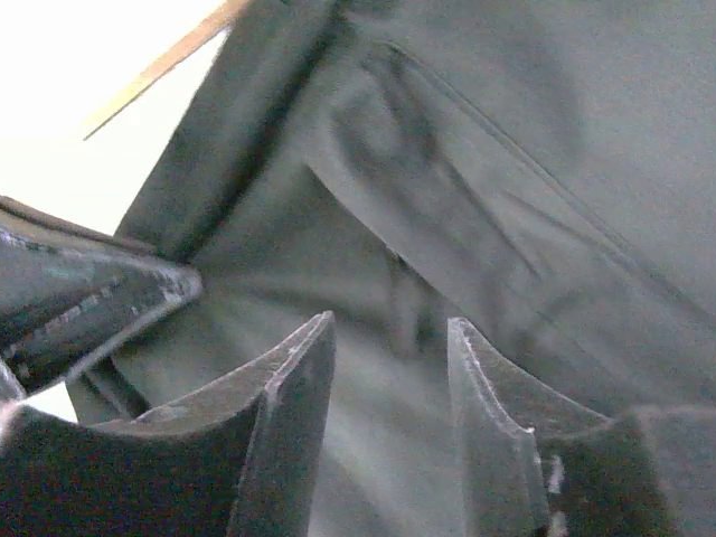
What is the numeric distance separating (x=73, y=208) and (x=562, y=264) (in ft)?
0.92

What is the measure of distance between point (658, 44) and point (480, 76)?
67 millimetres

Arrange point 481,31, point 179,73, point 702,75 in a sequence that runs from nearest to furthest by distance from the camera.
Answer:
1. point 702,75
2. point 481,31
3. point 179,73

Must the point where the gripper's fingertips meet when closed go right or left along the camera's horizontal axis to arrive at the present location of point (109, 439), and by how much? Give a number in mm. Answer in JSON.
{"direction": "left", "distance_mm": 31}

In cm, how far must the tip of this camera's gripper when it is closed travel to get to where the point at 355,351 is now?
7.1

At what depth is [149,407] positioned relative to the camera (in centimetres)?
24.5

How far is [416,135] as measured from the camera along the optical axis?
0.20m

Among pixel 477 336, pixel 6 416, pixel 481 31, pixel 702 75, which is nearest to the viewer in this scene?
pixel 6 416

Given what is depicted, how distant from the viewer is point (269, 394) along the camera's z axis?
87 mm

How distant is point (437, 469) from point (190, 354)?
12.7 centimetres

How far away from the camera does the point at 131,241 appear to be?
224mm

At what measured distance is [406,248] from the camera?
0.20 m

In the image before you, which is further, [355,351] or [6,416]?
[355,351]

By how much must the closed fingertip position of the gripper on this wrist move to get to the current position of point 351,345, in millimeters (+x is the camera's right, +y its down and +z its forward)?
(-12, 16, 68)

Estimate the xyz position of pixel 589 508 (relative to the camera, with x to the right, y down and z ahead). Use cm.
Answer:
(2.0, 2.0, 3.9)

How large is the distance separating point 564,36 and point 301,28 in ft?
0.36

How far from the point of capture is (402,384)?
211 mm

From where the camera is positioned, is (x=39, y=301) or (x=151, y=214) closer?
(x=39, y=301)

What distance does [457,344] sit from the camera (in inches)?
4.58

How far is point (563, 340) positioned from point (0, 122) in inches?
13.79

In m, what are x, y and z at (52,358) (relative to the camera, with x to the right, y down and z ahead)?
(-0.117, 0.035, 0.198)

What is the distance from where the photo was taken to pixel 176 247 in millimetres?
241

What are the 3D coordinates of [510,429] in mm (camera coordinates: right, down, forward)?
(20, 21, 63)

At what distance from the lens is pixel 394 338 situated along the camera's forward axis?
0.691 ft

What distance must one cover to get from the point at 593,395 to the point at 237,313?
0.529ft

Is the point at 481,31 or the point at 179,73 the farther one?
the point at 179,73

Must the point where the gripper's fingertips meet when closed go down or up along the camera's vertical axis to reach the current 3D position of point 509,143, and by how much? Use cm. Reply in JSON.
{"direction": "up", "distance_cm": 6.9}
